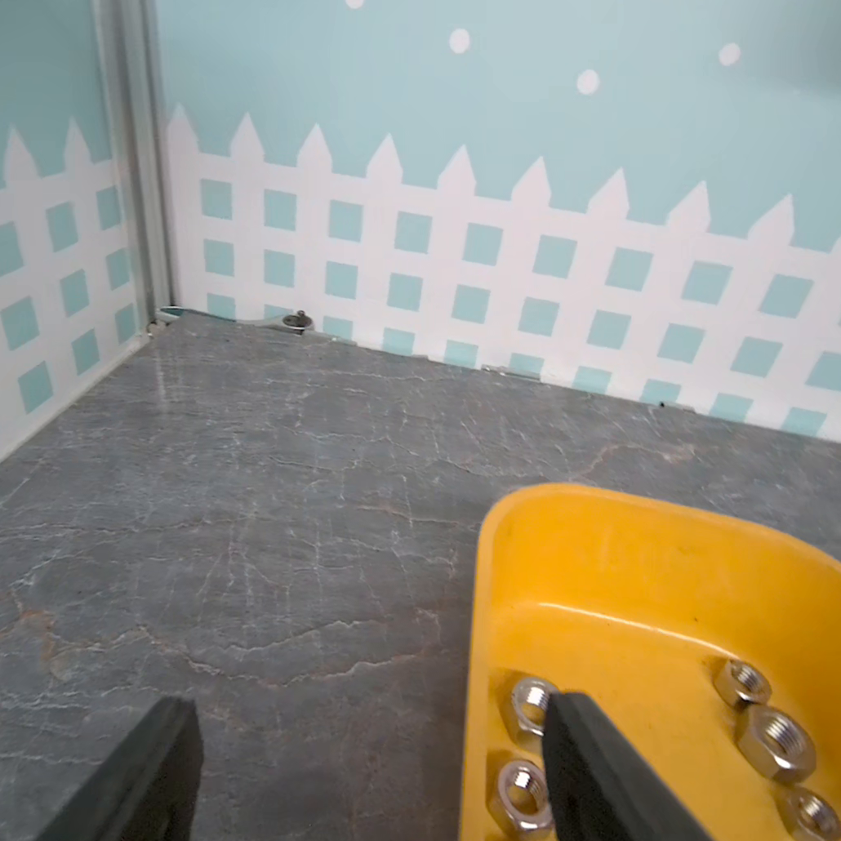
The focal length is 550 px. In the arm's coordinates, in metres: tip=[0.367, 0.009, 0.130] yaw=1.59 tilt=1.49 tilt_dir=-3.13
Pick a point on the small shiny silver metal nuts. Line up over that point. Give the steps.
Small shiny silver metal nuts: at (775, 742)
Where the gripper would land: below the picture
Gap right in the picture ≈ 0.174 m
Gap up in the picture ≈ 0.067 m
Picture right, in the arm's axes = (cos(yaw), sin(yaw)) = (cos(1.59), sin(1.59)) = (-0.019, 1.000)
Picture up, in the arm's axes = (-sin(yaw), cos(yaw)) = (-1.000, -0.019)
Move = gap right × picture right + gap up × picture up = 0.174 × (-0.019, 1.000) + 0.067 × (-1.000, -0.019) = (-0.070, 0.173) m
New position = tip + move = (0.367, 0.009) + (-0.070, 0.173) = (0.297, 0.182) m
Length of the move = √((-0.070)² + 0.173²) = 0.187 m
Lined up to begin with (within 0.02 m)? 0.187 ≥ 0.02, so no
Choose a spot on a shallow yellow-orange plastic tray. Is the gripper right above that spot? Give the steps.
Shallow yellow-orange plastic tray: at (675, 540)
Where the gripper would land: below the picture
Gap right in the picture ≈ 0.151 m
Gap up in the picture ≈ 0.132 m
Picture right, in the arm's axes = (cos(yaw), sin(yaw)) = (cos(1.59), sin(1.59)) = (-0.019, 1.000)
Picture up, in the arm's axes = (-sin(yaw), cos(yaw)) = (-1.000, -0.019)
Move = gap right × picture right + gap up × picture up = 0.151 × (-0.019, 1.000) + 0.132 × (-1.000, -0.019) = (-0.135, 0.148) m
New position = tip + move = (0.367, 0.009) + (-0.135, 0.148) = (0.232, 0.157) m
Length of the move = √((-0.135)² + 0.148²) = 0.200 m
Lined up (within 0.02 m)? 0.200 ≥ 0.02, so no
